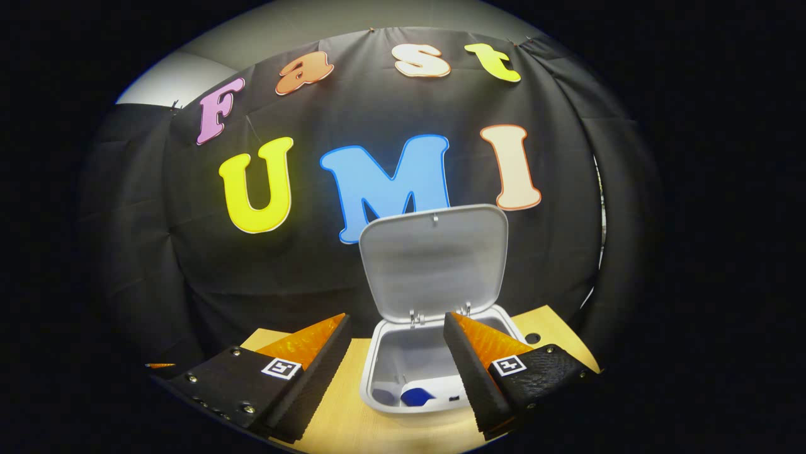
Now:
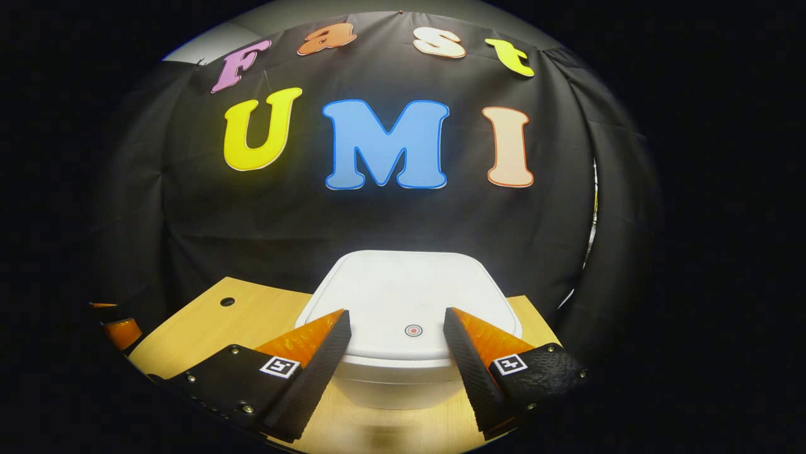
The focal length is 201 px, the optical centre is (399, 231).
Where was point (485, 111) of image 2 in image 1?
[483, 133]
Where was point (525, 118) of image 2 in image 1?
[523, 132]
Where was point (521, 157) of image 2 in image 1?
[526, 176]
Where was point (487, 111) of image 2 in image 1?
[485, 133]
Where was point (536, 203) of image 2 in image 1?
[545, 216]
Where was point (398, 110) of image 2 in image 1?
[398, 151]
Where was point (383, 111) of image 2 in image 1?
[382, 155]
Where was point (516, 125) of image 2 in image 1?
[515, 142]
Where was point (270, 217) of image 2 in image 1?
[291, 273]
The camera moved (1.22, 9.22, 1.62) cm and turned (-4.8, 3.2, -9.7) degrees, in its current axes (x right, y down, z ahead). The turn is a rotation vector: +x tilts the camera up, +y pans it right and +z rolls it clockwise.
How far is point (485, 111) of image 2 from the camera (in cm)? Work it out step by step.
Same point in image 1: (483, 133)
Lens distortion: too large to triangulate
Depth ≈ 45.8 cm
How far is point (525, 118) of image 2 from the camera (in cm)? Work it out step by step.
Same point in image 1: (523, 132)
Lens distortion: too large to triangulate
Depth ≈ 45.9 cm
